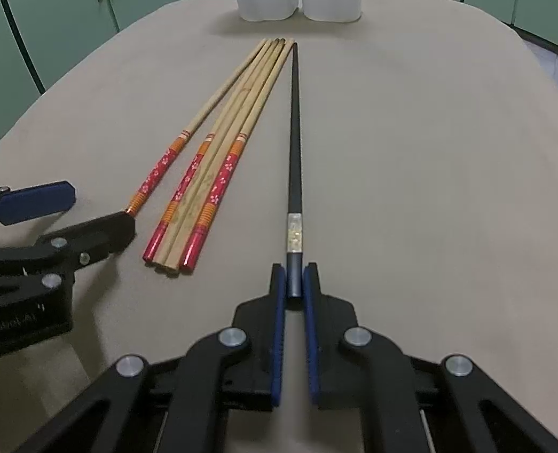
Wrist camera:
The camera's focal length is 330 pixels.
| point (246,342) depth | 78 millimeters |
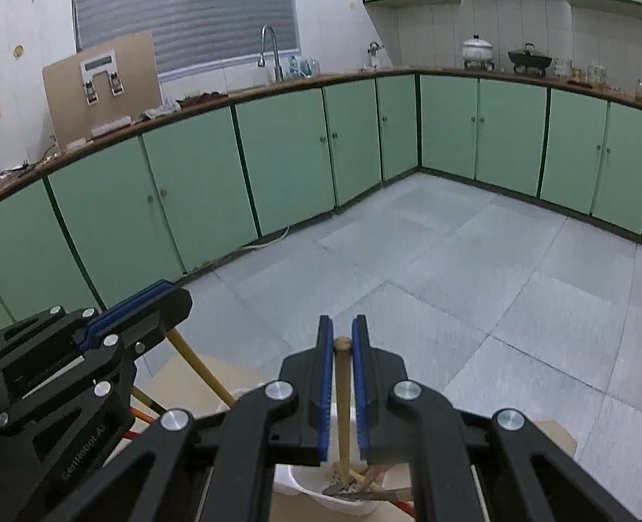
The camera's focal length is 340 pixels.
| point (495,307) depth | 1142 millimeters |
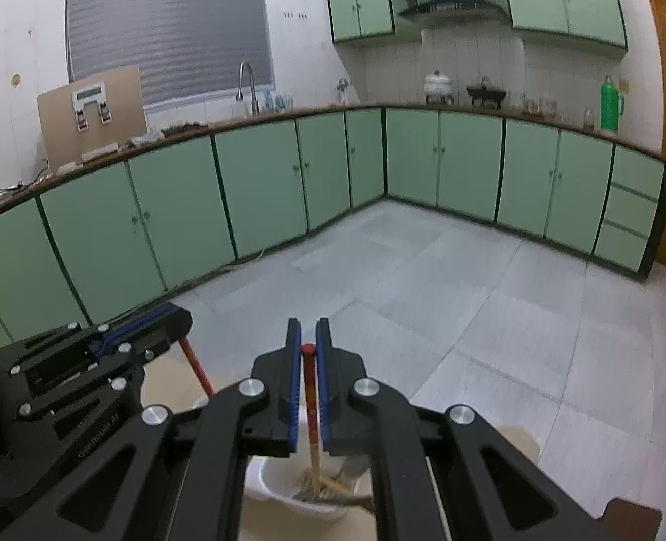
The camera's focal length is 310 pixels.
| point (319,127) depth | 1704 millimeters |
